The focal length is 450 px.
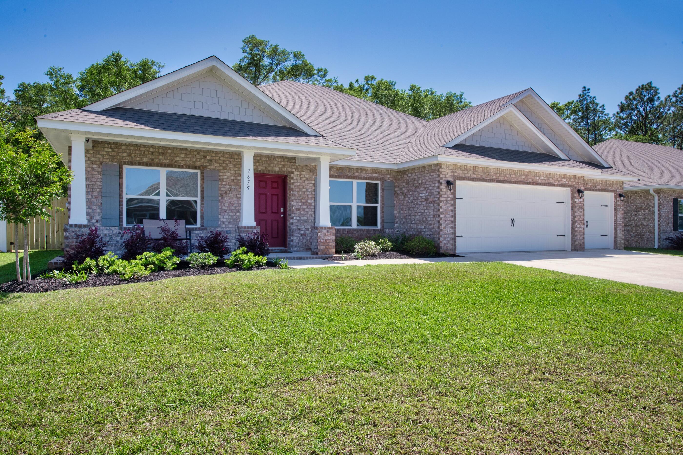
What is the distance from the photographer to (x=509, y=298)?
22.8ft

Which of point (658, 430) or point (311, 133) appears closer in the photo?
point (658, 430)

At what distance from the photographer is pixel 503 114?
15.6 metres

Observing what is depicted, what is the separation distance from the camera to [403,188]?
50.8 feet

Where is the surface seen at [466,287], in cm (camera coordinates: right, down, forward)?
(209, 101, 758)

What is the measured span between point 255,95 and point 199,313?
8.12 meters

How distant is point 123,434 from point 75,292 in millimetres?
4498

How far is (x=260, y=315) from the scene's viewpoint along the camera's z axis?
5.76m

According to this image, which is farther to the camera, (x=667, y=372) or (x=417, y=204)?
(x=417, y=204)

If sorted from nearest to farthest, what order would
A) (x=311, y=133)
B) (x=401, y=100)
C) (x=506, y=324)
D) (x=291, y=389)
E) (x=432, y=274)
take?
1. (x=291, y=389)
2. (x=506, y=324)
3. (x=432, y=274)
4. (x=311, y=133)
5. (x=401, y=100)

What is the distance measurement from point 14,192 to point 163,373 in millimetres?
4972

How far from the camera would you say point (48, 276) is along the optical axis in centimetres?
826

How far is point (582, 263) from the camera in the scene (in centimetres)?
1205

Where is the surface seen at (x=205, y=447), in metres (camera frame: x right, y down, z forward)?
(-0.93, 1.50, 3.08)

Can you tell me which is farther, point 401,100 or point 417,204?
point 401,100

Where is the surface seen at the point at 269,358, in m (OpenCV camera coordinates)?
(-0.71, 1.29, 4.44)

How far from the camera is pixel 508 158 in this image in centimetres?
1494

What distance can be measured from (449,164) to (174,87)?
8.16 meters

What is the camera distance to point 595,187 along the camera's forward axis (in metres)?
17.5

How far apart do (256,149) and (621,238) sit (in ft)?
48.4

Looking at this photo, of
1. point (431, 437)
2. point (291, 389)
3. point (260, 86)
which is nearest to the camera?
point (431, 437)

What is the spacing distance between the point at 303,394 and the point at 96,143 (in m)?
10.1

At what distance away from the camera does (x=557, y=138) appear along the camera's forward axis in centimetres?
1764
